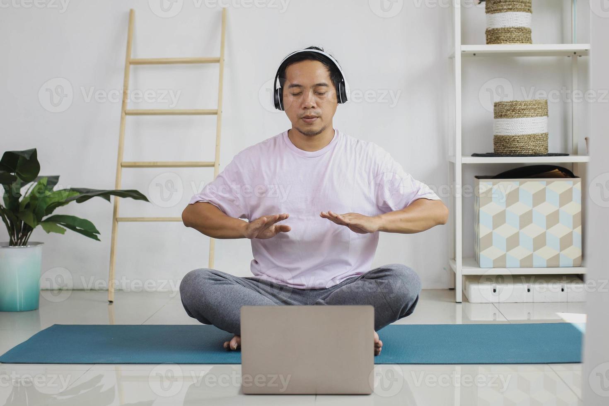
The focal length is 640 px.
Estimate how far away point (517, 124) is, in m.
2.97
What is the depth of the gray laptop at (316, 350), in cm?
164.9
